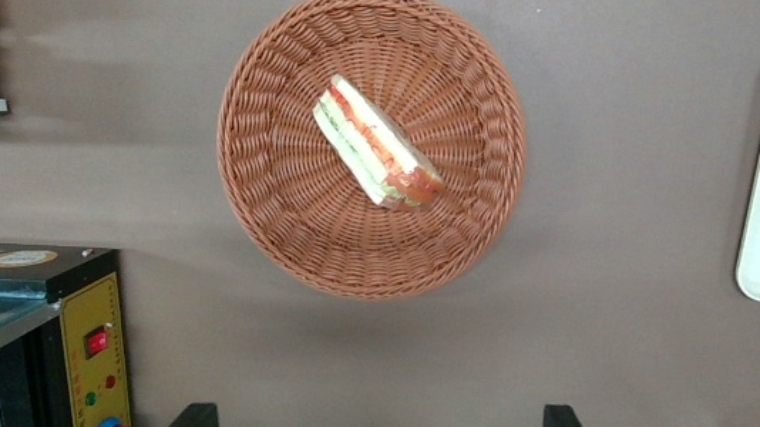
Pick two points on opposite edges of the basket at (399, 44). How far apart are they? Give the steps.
Actual span ≈ 29.1 cm
Edges: (218, 143), (523, 143)
Span in pixels = 523 − 218 = 305 px
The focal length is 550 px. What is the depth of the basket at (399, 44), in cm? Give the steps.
Distance from the camera = focal length × actual span ÷ span in pixels = 550 × 29.1 ÷ 305 = 52.5 cm
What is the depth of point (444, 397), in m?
0.643
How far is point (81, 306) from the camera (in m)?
0.539
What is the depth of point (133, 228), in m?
0.604
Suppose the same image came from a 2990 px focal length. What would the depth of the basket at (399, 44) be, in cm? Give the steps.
Distance from the camera = focal length × actual span ÷ span in pixels = 2990 × 29.1 ÷ 305 = 285.3 cm
